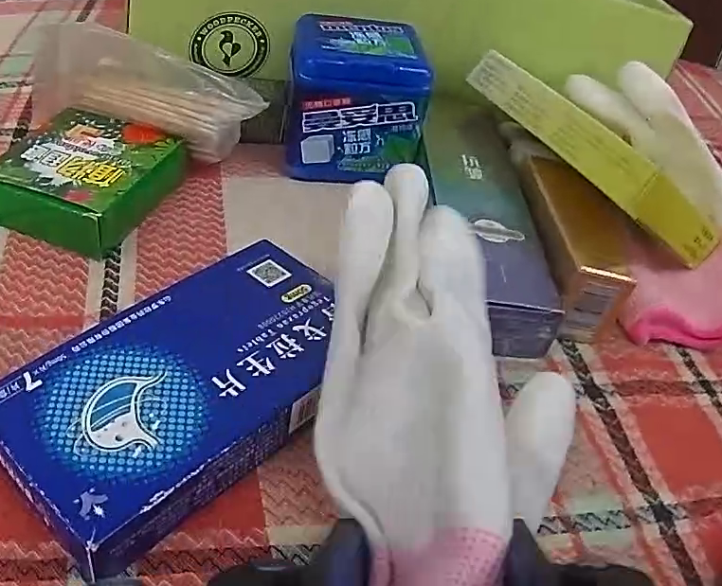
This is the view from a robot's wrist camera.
> What is the depth separation between the gold box at pixel <578, 246> and point <495, 147>, the farther of the two?
6.3 centimeters
> Report the depth value at the green carton at pixel <81, 179>.
23.1 centimeters
> Guess how far the blue tin at pixel <355, 99> is from the lens.
26.5 centimeters
> Report the depth value at the blue medicine box at pixel <153, 407>.
16.2 centimeters
